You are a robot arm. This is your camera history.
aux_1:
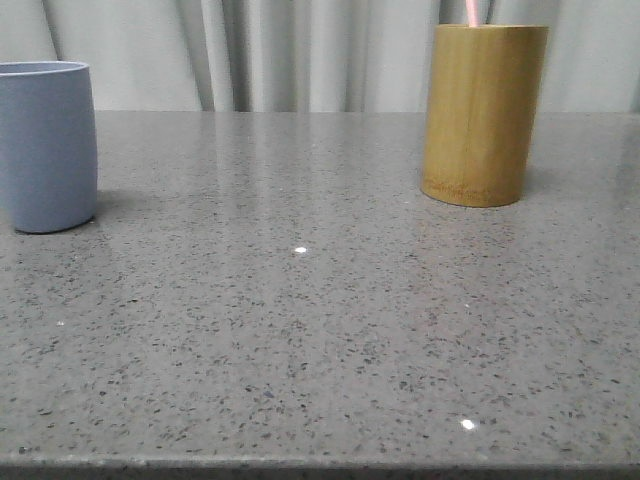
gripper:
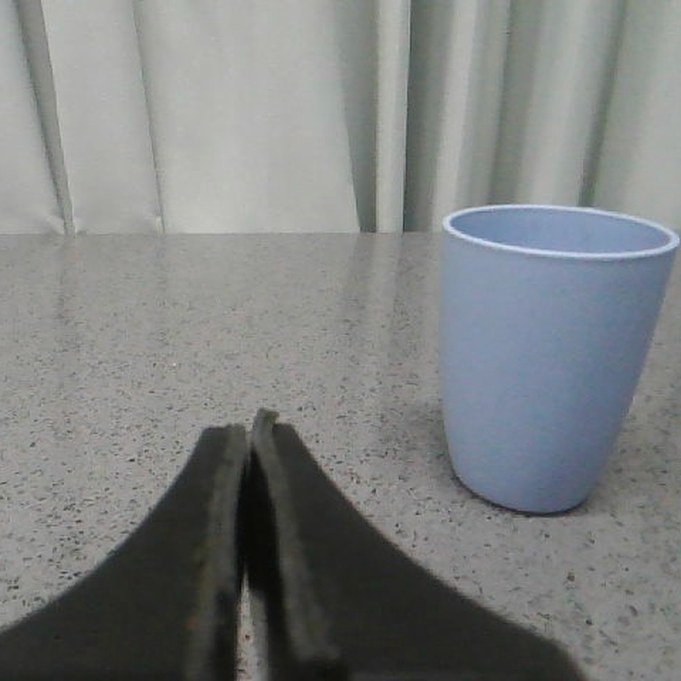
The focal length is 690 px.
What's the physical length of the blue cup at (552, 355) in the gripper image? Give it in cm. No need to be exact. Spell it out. Twelve centimetres
